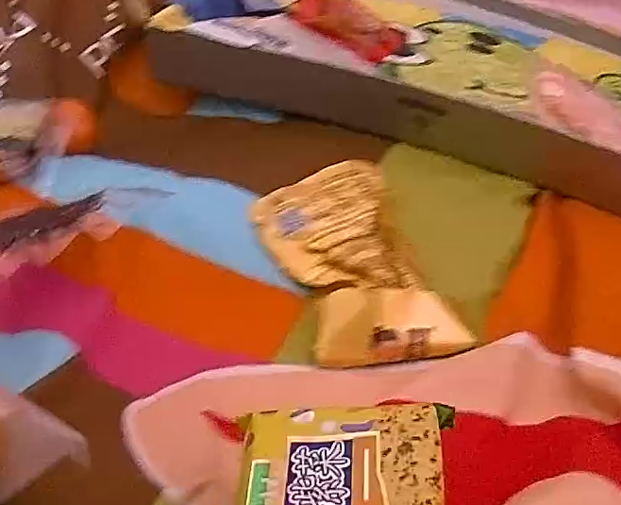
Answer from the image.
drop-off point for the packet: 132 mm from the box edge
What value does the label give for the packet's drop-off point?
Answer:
The label gives 132 mm from the box edge.
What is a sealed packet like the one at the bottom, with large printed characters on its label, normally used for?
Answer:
Holding packaged food
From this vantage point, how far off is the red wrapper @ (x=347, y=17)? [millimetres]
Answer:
419mm
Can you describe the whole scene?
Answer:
Some wrapped packets lie on a brightly patterned cloth. Behind them is an open box or tray edge with a red item and a green cartoon-like print near it. The picture is somewhat blurry.
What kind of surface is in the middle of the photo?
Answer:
It is a cloth with big patches of bright colours, including orange, blue, green and brown.
